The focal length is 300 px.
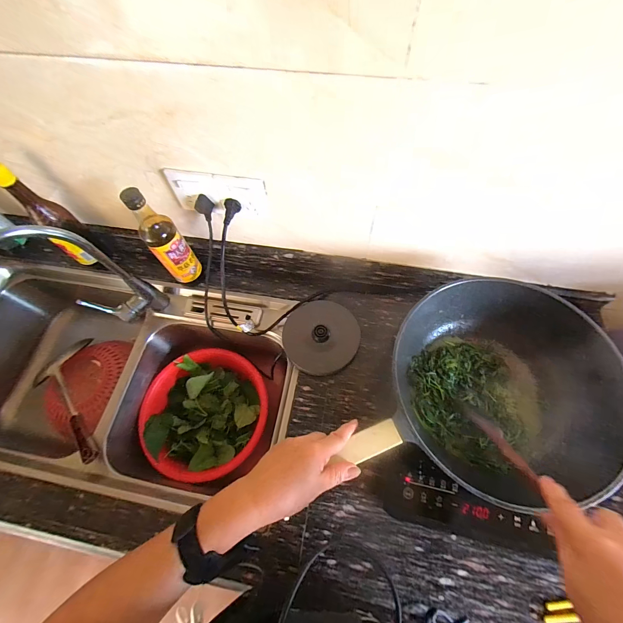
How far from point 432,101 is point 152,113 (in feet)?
1.243

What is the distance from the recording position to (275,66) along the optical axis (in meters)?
0.347

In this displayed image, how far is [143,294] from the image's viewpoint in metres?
0.659

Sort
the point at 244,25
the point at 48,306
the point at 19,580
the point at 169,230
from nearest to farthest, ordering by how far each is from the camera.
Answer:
the point at 244,25 → the point at 169,230 → the point at 48,306 → the point at 19,580

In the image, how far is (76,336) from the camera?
3.030 ft

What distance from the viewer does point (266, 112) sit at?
15.64 inches

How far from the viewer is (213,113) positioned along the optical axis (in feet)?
1.361

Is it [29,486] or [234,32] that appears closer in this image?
[234,32]

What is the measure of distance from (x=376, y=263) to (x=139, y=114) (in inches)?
18.35

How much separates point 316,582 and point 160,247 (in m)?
0.620

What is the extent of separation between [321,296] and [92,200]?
537mm

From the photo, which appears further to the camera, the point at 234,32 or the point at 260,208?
the point at 260,208

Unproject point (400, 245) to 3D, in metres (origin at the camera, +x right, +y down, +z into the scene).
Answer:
(0.171, -0.126, 0.586)

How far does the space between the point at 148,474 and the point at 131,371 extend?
8.53 inches

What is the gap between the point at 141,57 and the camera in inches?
14.53

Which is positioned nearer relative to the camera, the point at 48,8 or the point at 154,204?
the point at 48,8

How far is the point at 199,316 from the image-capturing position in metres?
0.722

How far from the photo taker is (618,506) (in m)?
0.496

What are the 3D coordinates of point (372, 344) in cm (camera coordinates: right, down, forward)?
(12.5, 6.9, 62.5)

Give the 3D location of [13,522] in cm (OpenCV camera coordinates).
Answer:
(-50.6, 35.9, 52.0)

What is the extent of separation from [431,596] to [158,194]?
2.661 feet

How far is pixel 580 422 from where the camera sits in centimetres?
43.5

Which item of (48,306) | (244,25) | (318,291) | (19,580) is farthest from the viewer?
(19,580)
